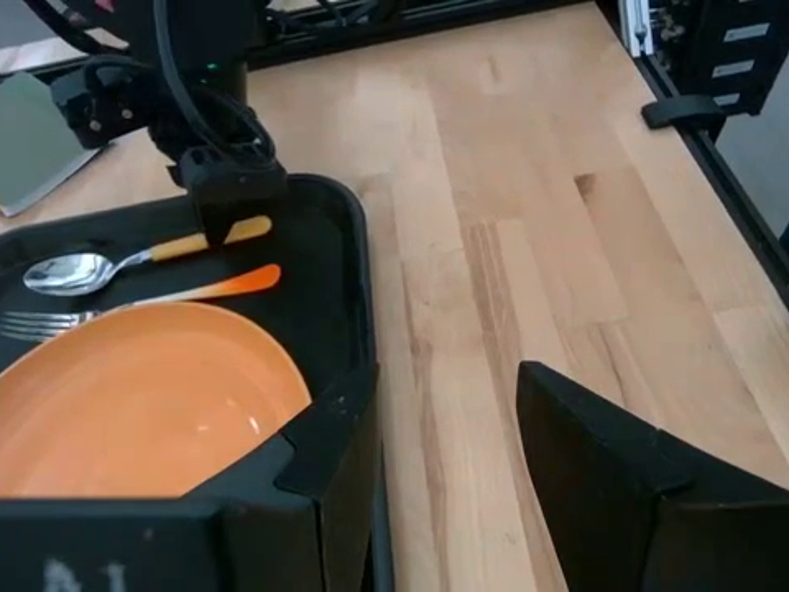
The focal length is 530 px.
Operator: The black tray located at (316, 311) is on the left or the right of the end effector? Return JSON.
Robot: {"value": "left"}
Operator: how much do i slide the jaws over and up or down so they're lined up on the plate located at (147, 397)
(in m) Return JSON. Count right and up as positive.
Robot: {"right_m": -0.177, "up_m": -0.121}
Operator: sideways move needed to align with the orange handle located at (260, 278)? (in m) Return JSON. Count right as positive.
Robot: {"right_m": -0.115}
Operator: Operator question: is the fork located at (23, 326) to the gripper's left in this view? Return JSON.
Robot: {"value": true}
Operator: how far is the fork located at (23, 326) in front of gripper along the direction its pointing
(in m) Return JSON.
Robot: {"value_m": 0.277}
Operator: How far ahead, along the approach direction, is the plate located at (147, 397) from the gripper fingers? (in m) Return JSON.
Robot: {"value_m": 0.205}
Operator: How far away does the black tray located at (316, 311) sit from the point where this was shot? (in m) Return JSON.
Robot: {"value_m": 0.368}
